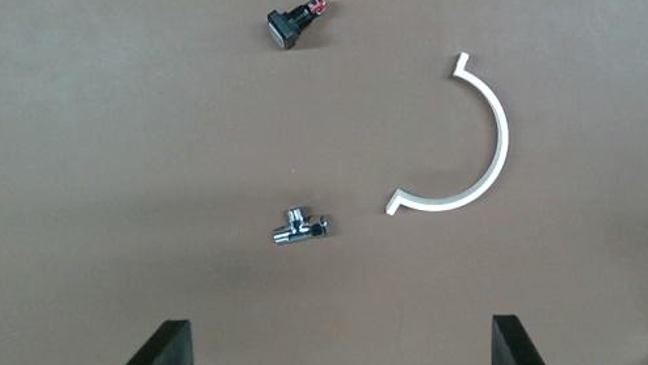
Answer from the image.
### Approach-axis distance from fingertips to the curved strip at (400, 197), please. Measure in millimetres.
about 389 mm

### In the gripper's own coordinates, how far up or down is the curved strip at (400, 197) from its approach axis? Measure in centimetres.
3.8 cm down

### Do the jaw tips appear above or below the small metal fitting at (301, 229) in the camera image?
below

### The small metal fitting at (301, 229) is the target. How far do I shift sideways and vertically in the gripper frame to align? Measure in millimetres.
75 mm left and 76 mm down

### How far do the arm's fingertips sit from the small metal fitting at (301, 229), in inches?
about 16.3 in

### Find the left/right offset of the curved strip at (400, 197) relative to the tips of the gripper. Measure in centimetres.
3.6 cm right

